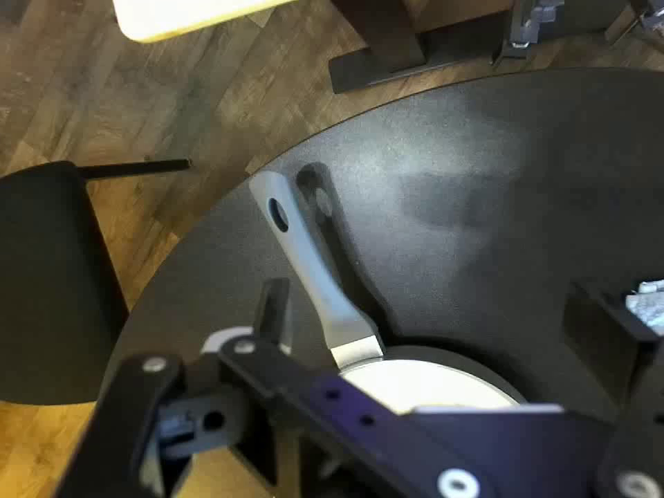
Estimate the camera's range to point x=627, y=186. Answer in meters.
Around 0.442 m.
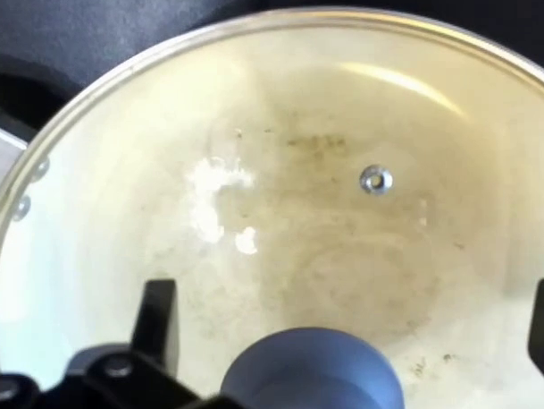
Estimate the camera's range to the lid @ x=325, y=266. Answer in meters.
Around 0.324 m.
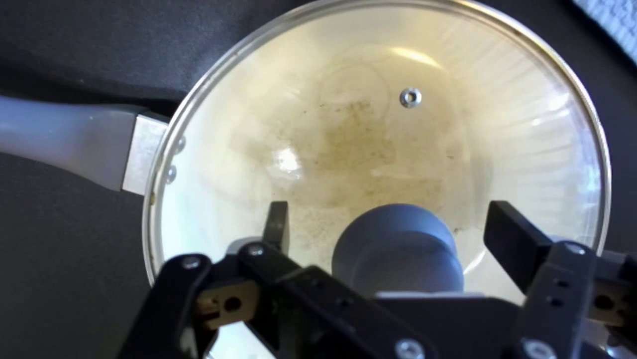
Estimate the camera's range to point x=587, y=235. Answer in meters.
Around 0.227 m.
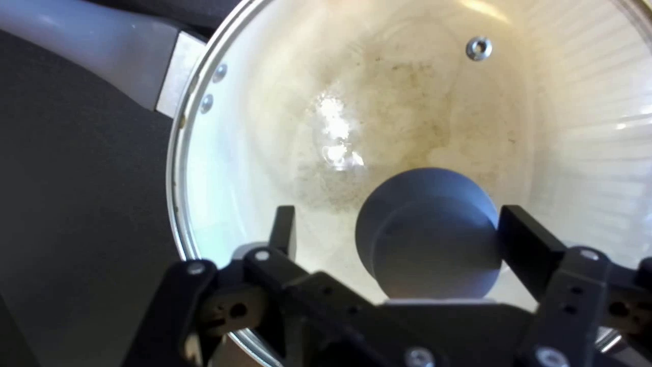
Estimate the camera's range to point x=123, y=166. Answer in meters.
Around 0.281 m.
